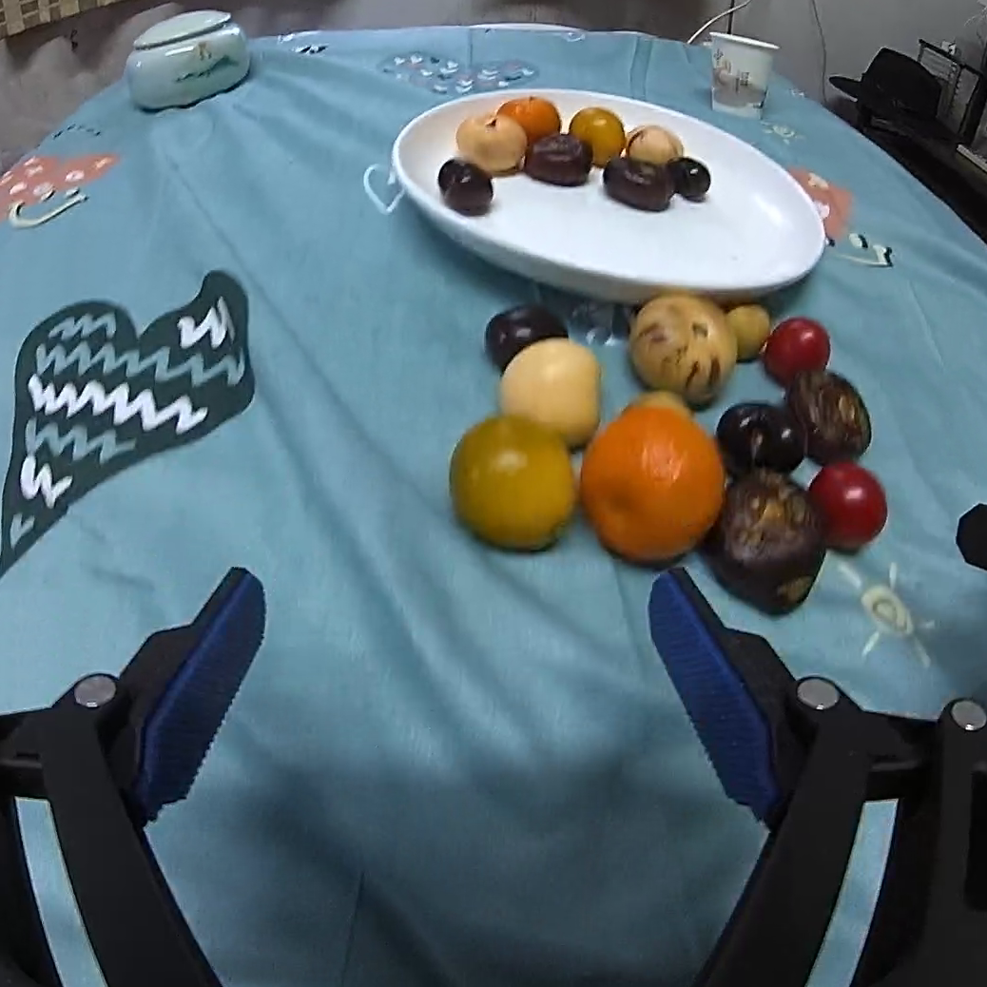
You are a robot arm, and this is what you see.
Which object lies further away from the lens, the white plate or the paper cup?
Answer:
the paper cup
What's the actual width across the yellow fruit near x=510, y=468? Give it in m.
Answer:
0.038 metres
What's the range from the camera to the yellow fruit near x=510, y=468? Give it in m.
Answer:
0.166 metres
